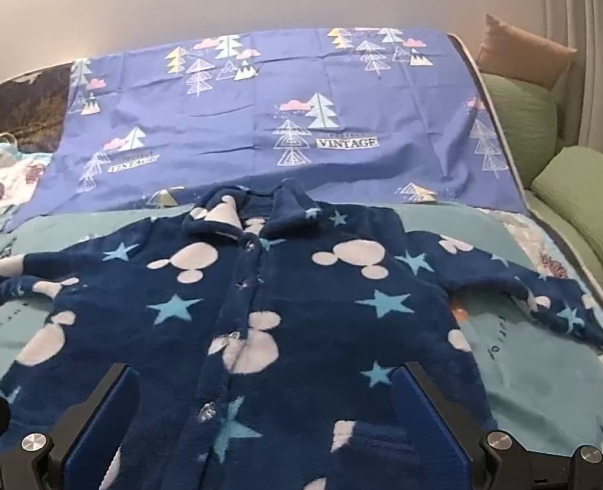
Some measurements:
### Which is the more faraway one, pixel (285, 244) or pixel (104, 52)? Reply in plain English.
Pixel (104, 52) is the more distant one.

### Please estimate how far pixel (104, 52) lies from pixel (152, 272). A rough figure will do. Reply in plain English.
Around 1.30 m.

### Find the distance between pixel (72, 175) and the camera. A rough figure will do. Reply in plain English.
0.94 m or so.

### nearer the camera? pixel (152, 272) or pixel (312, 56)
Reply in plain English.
Pixel (152, 272) is closer to the camera.

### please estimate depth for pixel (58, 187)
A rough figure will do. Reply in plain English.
0.91 m or so.

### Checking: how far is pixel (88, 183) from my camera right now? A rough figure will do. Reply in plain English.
I'd estimate 0.89 m.

